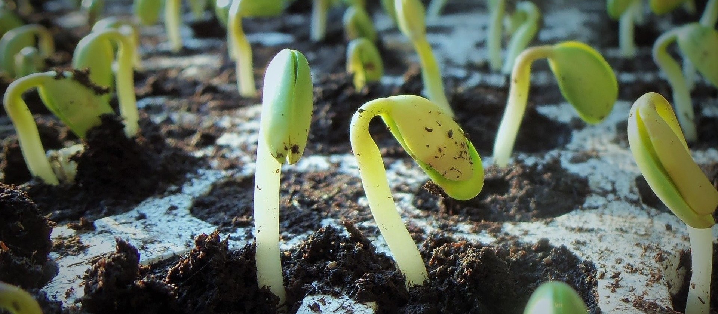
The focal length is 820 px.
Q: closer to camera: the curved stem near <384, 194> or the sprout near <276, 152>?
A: The sprout is closer to the camera.
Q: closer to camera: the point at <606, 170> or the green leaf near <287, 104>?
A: The green leaf near <287, 104> is closer to the camera.
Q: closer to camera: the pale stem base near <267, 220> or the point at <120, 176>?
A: The pale stem base near <267, 220> is closer to the camera.
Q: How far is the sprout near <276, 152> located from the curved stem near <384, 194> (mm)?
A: My estimate is 33 millimetres.
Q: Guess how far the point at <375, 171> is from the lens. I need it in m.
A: Close to 0.172 metres.
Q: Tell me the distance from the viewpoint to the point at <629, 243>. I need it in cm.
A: Maybe 20.4 centimetres.
